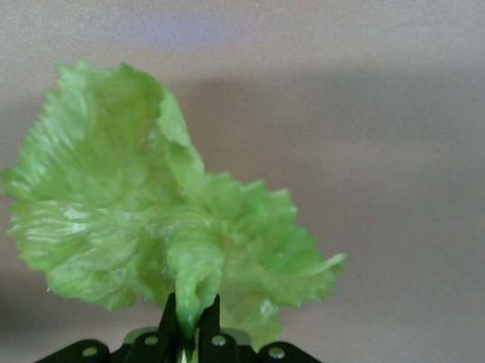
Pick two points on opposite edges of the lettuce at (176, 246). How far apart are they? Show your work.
Physical span ≈ 13.4 cm
Opposite edges: (32, 124), (278, 332)
Span in pixels = √((278 - 32)² + (332 - 124)²) = 322 px
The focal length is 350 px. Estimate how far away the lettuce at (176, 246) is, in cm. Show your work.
Distance = focal length · physical span / span in pixels = 350 · 13.4 / 322 = 14.6 cm
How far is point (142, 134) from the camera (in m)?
0.122
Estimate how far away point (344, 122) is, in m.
0.149
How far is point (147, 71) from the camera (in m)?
0.140
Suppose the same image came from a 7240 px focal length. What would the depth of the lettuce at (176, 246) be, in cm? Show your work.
Distance = focal length · physical span / span in pixels = 7240 · 13.4 / 322 = 301.3 cm
